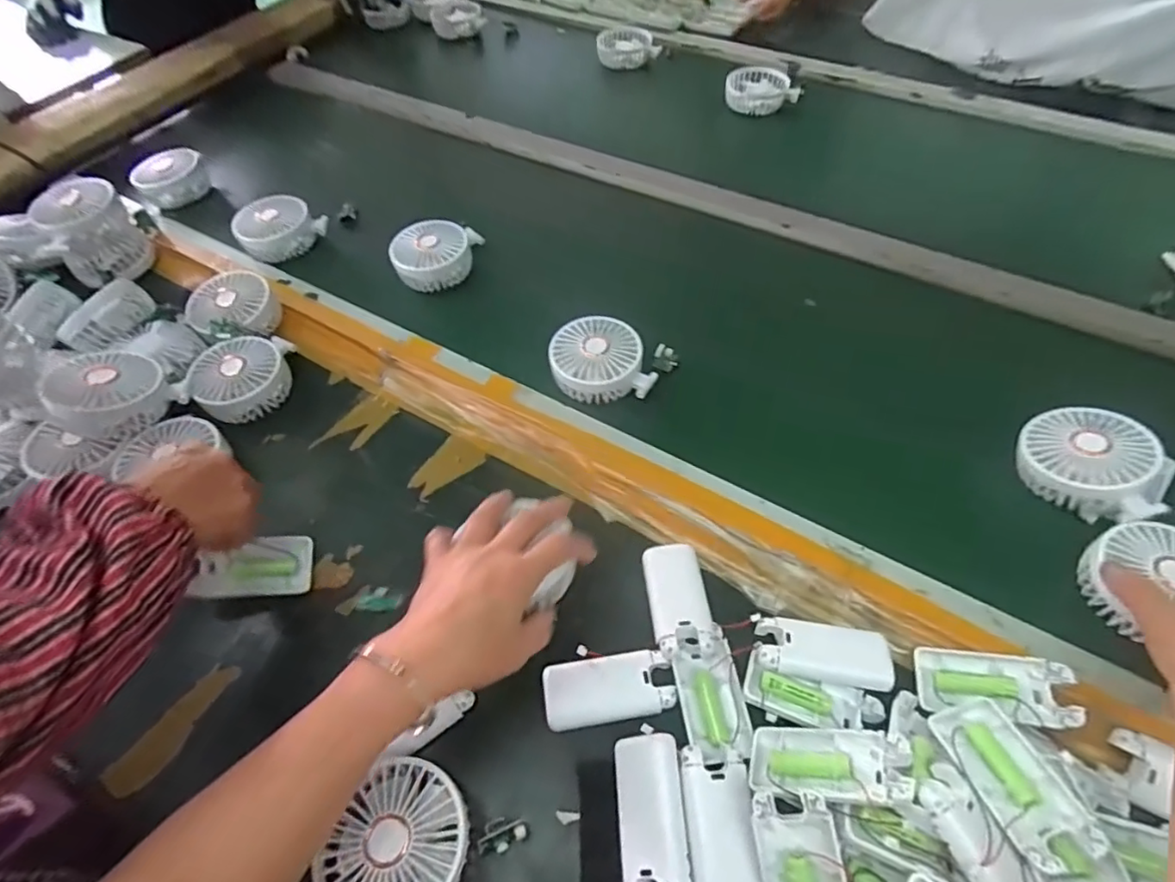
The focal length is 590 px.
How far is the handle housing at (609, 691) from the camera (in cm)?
42.9
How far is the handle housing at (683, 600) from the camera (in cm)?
45.6
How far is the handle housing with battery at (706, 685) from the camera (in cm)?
41.6
